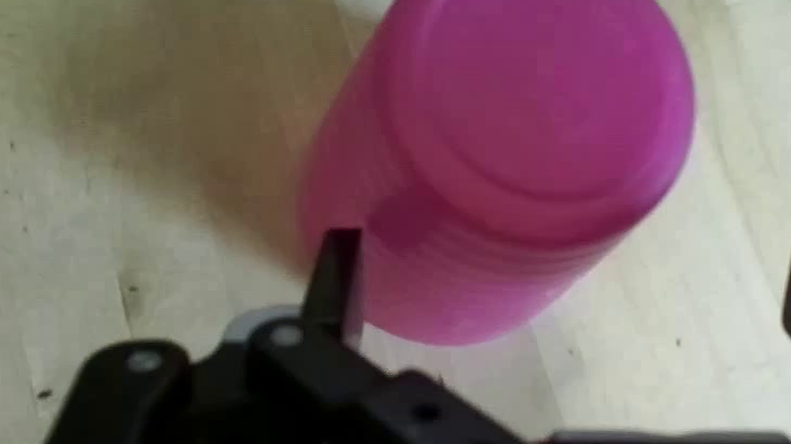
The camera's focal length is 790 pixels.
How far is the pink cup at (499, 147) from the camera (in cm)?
14.2
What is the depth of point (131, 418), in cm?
9.6
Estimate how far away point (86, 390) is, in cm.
10.1
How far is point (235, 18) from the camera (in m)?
0.216
